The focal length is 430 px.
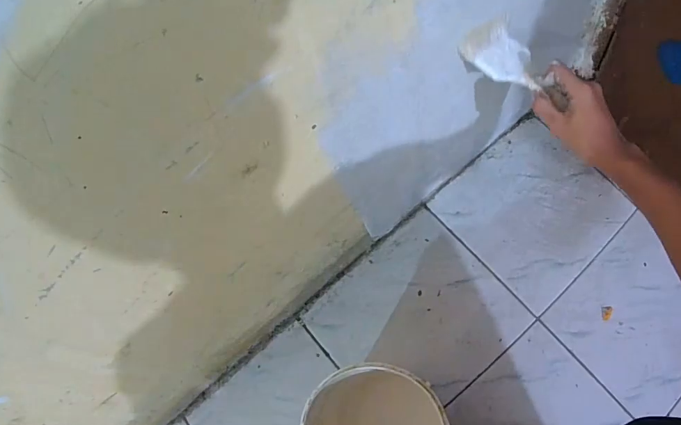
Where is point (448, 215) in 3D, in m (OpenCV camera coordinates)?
(0.191, 0.004, 0.744)

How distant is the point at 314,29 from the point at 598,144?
0.319m

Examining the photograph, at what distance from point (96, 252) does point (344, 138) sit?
28.3 cm

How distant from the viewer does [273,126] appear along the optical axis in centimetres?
38.3

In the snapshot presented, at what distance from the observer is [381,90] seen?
452 millimetres

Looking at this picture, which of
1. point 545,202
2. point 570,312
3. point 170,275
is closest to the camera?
point 170,275

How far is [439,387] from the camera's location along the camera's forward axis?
2.112 feet

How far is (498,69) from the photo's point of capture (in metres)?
0.470

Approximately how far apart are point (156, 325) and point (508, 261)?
0.556 meters

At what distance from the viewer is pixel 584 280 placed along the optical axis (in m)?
0.635

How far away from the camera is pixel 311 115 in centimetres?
40.7

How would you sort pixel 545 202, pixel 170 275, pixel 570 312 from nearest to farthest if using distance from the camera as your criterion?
pixel 170 275 → pixel 570 312 → pixel 545 202

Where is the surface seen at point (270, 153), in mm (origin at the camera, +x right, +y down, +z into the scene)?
(-67, -56, 406)

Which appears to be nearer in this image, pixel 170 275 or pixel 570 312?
pixel 170 275

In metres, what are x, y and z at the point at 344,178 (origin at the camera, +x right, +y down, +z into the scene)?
(0.005, -0.042, 0.534)

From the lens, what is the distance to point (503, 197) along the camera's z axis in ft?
2.403

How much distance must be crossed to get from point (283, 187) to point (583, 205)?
55.3 centimetres

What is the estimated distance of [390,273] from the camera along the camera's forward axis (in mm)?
730

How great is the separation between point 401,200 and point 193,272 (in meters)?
0.379

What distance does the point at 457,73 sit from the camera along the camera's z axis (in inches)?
20.51

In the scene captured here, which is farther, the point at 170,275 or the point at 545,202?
the point at 545,202

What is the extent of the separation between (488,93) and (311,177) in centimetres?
32.7
